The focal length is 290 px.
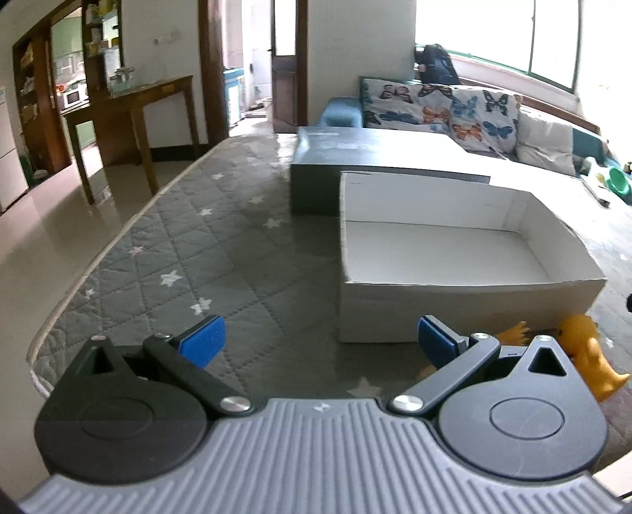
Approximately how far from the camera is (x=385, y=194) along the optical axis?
0.329m

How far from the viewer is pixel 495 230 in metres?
0.342

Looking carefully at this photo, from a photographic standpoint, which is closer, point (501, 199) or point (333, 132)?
point (501, 199)

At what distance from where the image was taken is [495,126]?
171.4 centimetres

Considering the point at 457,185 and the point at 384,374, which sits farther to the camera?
the point at 457,185

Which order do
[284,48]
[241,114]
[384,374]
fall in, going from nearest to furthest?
1. [384,374]
2. [284,48]
3. [241,114]

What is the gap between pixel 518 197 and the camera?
31.5cm

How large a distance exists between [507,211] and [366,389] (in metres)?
0.293

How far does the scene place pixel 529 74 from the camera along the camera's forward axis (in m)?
2.119

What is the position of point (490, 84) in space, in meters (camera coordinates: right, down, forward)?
(1.740, -1.707, 2.272)

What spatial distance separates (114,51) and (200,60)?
1.380 meters

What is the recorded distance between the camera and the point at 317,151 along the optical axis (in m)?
0.359

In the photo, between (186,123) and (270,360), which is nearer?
(270,360)

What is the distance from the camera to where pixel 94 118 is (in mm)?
1389

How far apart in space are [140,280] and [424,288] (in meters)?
0.274

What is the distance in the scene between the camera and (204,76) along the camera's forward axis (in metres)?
1.963

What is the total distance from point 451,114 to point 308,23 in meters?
1.141

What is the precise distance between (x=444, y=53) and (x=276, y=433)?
2134 millimetres

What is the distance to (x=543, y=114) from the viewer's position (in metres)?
1.778

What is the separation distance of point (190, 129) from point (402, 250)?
245.5 centimetres

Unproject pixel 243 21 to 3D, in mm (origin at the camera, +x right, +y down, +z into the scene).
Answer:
(-956, -2857, 2742)

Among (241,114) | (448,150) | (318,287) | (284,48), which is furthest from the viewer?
(241,114)

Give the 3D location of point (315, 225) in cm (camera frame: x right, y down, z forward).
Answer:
(-0.5, -3.1, 35.0)
